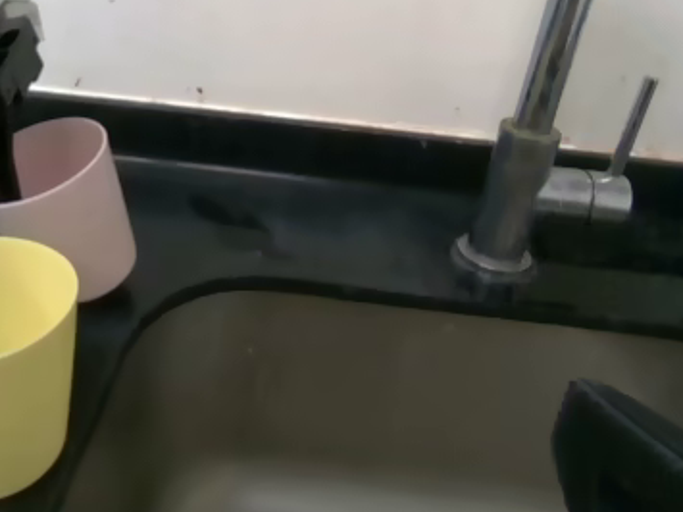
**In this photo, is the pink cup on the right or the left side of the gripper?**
left

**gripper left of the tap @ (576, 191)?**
Yes.

